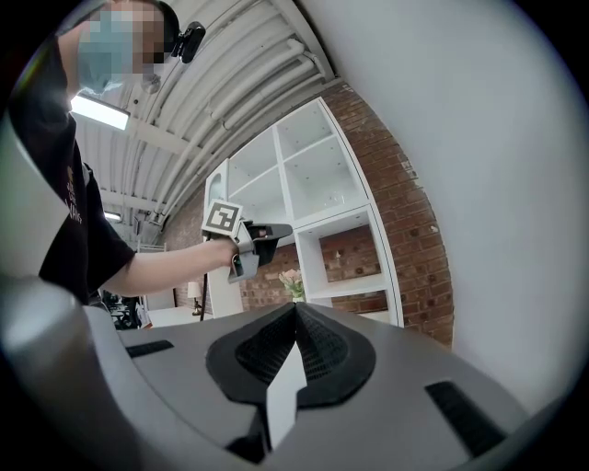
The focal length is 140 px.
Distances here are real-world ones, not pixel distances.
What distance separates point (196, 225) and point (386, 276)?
7.092 feet

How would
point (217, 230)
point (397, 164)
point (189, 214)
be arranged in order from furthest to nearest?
point (189, 214) → point (397, 164) → point (217, 230)

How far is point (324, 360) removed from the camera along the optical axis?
6.5 cm

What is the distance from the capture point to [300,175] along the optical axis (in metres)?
0.71

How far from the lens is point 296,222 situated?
1.728 feet

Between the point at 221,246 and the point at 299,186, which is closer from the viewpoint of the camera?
the point at 221,246

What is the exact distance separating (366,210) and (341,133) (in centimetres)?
33.7

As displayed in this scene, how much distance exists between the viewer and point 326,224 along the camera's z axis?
0.47 metres

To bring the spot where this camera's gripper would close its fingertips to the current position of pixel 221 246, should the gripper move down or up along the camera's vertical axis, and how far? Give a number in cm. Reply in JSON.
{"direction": "up", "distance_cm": 2.9}

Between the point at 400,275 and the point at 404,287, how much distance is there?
6.3 cm

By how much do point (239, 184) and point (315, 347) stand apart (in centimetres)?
102.6

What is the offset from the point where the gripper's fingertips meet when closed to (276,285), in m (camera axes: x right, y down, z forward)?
(-0.125, 0.304, 0.813)

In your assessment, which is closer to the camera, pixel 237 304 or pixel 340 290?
pixel 340 290

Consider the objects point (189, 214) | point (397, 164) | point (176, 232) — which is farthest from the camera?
point (176, 232)

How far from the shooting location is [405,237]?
22.62 inches

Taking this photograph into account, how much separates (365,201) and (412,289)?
0.52 metres

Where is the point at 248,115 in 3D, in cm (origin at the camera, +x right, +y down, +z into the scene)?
(-47.2, -120.1, 111.2)

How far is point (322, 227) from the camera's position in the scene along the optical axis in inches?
20.45

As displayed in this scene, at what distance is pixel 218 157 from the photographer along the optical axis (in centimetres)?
157.3

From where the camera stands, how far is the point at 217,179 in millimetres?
892

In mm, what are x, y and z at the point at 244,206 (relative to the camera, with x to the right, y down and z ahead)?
(-347, -186, 898)

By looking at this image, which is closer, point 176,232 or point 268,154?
point 268,154

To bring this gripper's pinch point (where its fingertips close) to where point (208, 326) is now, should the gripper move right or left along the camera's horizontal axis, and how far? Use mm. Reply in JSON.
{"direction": "left", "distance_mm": 42}

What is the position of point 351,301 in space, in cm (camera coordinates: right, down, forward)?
(29.5, 35.8, 66.7)

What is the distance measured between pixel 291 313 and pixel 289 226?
0.24m

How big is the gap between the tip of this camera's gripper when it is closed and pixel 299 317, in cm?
1.8

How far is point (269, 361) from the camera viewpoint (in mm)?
70
